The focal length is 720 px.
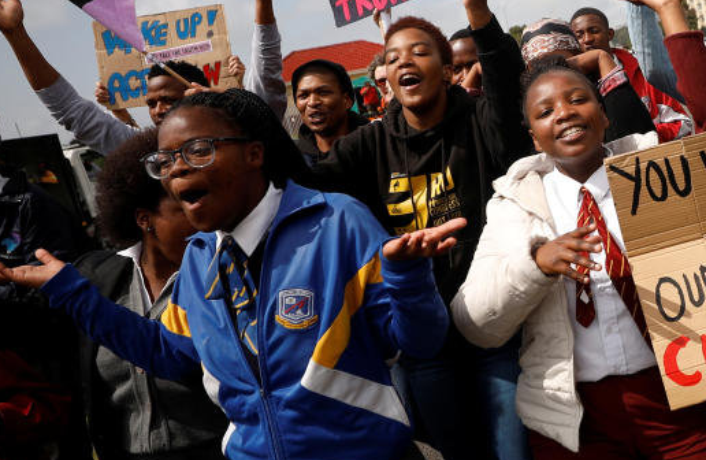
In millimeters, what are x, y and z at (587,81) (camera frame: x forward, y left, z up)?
(2264, -765, 483)

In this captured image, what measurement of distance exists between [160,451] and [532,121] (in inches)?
66.1

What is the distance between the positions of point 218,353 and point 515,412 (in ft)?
3.54

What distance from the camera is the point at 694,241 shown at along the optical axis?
199cm

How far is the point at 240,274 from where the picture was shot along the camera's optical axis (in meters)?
2.16

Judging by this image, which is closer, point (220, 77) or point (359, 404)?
point (359, 404)

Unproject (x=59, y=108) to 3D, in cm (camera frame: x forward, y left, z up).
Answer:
(392, 155, 65)

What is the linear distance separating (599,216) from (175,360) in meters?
1.43

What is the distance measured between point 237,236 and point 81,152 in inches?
463

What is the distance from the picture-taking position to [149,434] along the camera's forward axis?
2.61 meters

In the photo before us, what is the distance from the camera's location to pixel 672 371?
192 centimetres

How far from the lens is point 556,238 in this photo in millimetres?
1896

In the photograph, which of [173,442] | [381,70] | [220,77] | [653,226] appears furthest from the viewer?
[220,77]

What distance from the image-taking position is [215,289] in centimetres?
221

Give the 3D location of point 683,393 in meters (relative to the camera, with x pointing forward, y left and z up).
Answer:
(1.91, -0.88, -0.43)

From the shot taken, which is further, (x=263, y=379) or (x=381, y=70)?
(x=381, y=70)

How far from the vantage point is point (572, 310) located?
2.10 metres

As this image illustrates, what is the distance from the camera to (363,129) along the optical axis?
3.06 meters

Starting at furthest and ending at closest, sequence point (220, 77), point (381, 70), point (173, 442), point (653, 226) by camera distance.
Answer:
point (220, 77) → point (381, 70) → point (173, 442) → point (653, 226)

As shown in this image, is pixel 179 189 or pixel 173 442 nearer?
pixel 179 189

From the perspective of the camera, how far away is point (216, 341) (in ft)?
7.19

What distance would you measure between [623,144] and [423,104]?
2.82ft

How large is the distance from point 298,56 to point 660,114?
31799 millimetres
